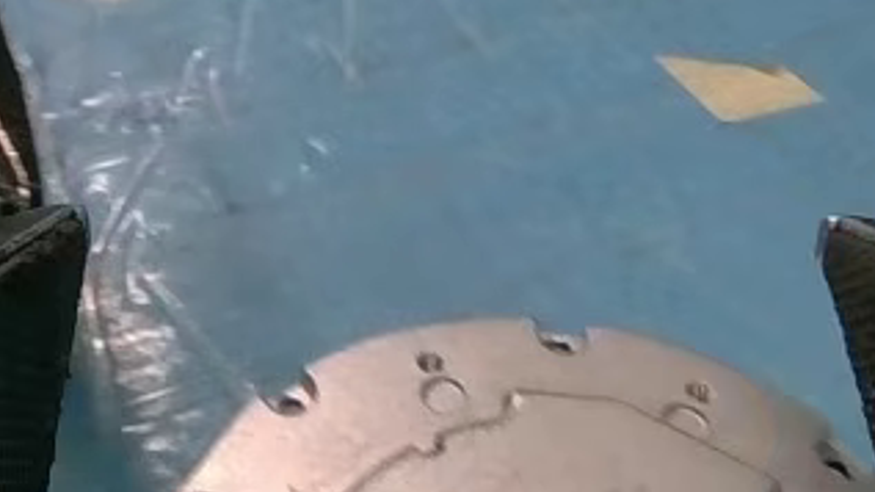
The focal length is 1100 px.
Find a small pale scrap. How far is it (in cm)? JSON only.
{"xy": [732, 89], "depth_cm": 25.9}
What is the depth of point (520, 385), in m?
0.101
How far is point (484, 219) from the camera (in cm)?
23.3
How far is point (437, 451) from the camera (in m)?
0.094
